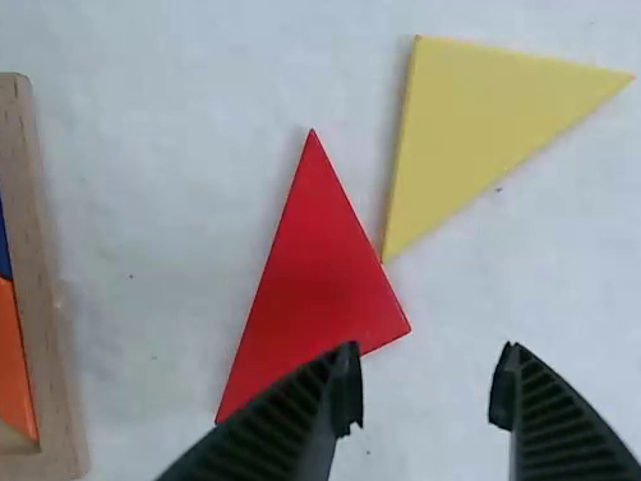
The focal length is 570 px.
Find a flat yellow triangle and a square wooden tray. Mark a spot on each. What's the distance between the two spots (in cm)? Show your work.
Flat yellow triangle: at (483, 126), depth ≈ 17.4 cm
Square wooden tray: at (47, 355), depth ≈ 17.7 cm
Offset in the image plane ≈ 15.0 cm
Depth offset = 17.7 - 17.4 = 0.3 cm
Total distance = sqrt(offset in the image plane^2 + depth offset^2) = sqrt(15.0^2 + 0.3^2) = 15.0 cm
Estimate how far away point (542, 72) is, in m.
0.174
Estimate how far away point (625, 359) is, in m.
0.191
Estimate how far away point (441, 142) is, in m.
0.174
